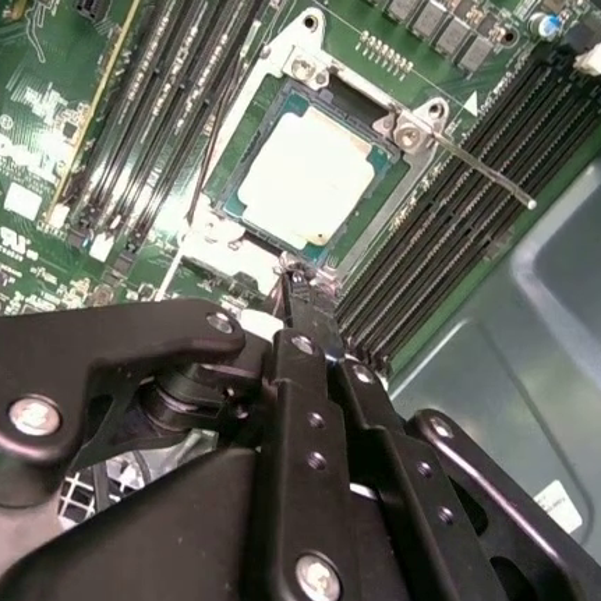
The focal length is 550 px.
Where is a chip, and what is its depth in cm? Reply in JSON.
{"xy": [308, 175], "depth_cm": 21.0}
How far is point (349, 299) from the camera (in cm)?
24.3
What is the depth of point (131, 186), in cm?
21.9
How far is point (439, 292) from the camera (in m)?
0.239
